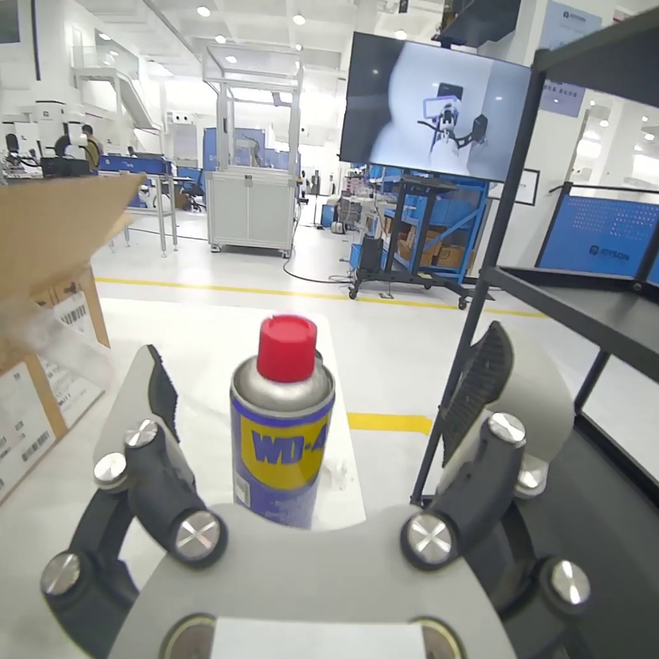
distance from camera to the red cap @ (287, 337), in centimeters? 16.0 cm
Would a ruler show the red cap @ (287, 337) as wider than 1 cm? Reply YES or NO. YES
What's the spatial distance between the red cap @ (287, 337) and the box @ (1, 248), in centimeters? 19.1 cm
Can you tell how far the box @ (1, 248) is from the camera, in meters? 0.180 m
